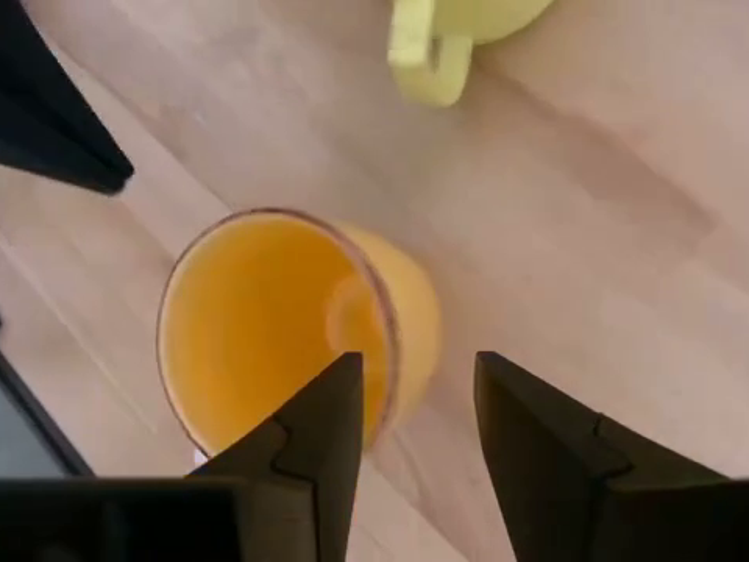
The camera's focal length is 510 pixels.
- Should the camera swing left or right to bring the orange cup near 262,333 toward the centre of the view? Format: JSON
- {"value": "left"}
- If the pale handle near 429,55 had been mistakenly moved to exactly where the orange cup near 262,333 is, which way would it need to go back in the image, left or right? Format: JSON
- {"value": "right"}
